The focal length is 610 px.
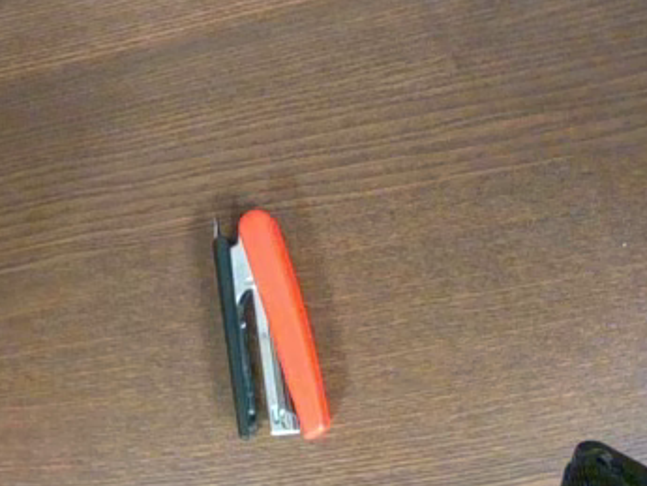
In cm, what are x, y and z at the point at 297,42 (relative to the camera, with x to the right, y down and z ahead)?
(-1.4, -10.1, 31.0)

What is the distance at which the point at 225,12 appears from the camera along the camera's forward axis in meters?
0.317

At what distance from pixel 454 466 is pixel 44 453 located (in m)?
0.202

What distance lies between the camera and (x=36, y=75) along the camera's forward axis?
1.072 ft

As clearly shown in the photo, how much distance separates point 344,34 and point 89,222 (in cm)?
16.2

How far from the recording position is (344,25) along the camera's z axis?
30.8cm

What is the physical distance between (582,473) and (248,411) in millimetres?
203

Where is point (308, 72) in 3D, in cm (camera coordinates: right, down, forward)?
(-0.8, -8.5, 30.7)

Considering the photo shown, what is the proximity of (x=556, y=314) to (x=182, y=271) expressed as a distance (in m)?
0.175

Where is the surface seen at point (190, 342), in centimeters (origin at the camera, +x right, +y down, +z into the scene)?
(-6.6, 4.9, 29.6)

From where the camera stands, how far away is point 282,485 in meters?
0.281

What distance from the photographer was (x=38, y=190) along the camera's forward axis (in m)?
0.317

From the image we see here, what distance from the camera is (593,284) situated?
27.7 centimetres

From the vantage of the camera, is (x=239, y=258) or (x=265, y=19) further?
(x=265, y=19)

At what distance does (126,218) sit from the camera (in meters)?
0.308

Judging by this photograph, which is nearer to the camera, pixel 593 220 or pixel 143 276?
pixel 593 220

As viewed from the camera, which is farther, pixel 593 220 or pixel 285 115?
pixel 285 115

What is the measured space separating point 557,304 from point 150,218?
0.649 feet

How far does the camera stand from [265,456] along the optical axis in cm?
28.4

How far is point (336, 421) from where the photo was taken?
0.925 feet

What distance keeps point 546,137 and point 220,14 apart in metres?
0.174
